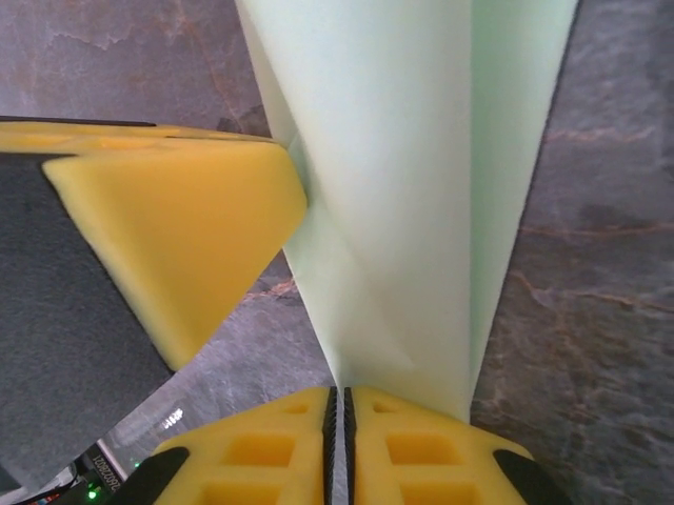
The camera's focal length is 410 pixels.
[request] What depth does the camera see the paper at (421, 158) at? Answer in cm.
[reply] approximately 6.3 cm
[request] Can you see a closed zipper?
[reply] nope
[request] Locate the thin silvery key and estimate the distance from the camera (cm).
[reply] I can't find the thin silvery key in this picture.
